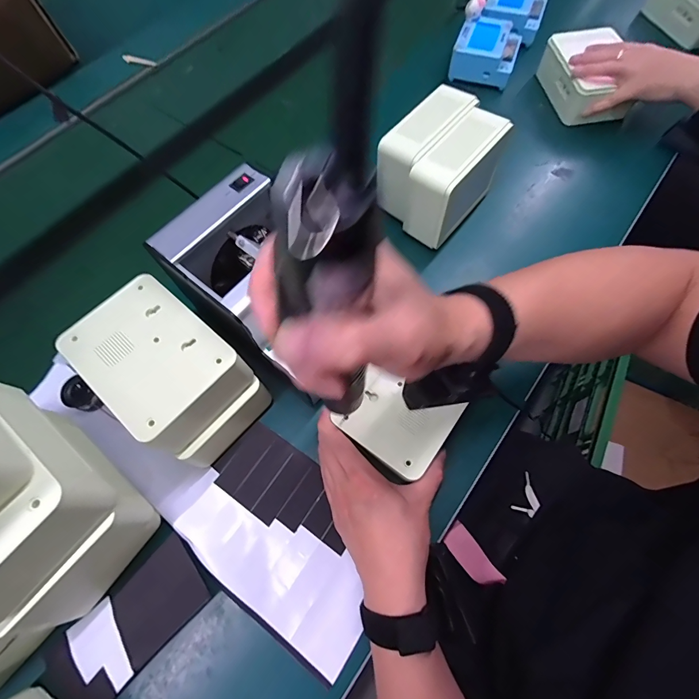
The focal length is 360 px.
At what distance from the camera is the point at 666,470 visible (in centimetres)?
89.1

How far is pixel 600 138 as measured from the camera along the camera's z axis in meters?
0.548

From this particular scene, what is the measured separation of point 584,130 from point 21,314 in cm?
89.2

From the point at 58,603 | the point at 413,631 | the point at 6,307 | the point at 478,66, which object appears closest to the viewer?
the point at 413,631

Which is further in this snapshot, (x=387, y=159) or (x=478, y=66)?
(x=478, y=66)

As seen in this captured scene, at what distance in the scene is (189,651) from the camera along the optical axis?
12.58 inches

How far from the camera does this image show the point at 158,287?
0.338 metres

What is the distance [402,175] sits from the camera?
0.416 meters

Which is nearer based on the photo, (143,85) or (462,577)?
(462,577)

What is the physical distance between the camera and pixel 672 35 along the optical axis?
24.29 inches

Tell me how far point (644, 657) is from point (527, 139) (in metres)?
0.630

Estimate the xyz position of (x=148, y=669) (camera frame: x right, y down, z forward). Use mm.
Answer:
(-176, 280, 314)

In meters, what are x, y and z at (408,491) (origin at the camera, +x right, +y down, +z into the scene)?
(0.053, 0.126, 0.318)

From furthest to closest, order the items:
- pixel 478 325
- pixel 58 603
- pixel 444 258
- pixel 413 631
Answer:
1. pixel 444 258
2. pixel 58 603
3. pixel 413 631
4. pixel 478 325

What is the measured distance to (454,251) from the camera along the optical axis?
0.473 m

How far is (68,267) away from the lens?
58.9 cm

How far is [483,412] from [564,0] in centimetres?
96.7

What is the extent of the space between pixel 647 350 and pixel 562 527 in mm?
214

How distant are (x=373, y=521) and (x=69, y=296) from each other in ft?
1.967

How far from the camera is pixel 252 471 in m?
0.375

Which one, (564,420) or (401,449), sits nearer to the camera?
(401,449)

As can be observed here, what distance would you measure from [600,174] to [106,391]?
66.2 cm

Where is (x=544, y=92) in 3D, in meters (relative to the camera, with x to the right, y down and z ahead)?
(0.316, -0.416, 0.581)
